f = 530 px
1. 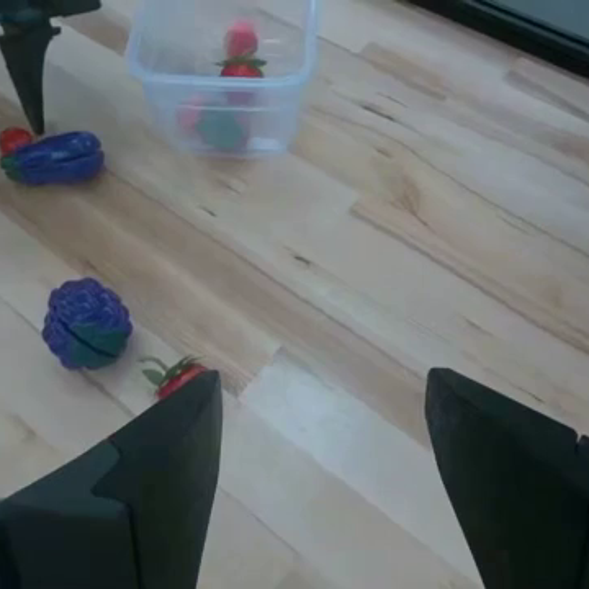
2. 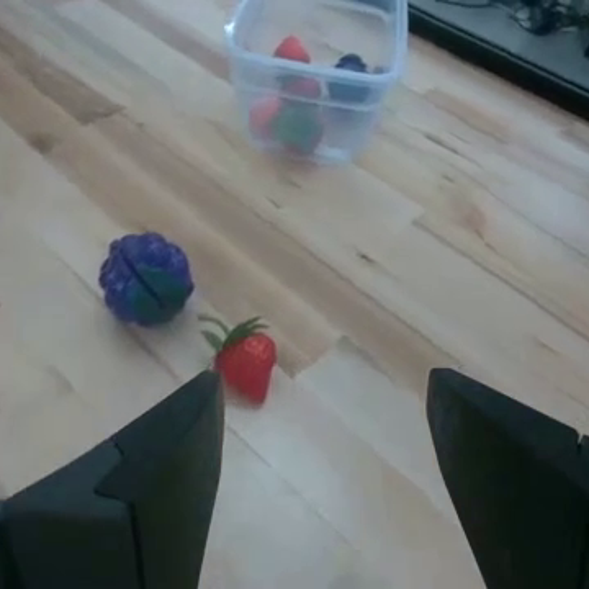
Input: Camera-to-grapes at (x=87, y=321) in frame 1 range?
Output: Around 29 centimetres.
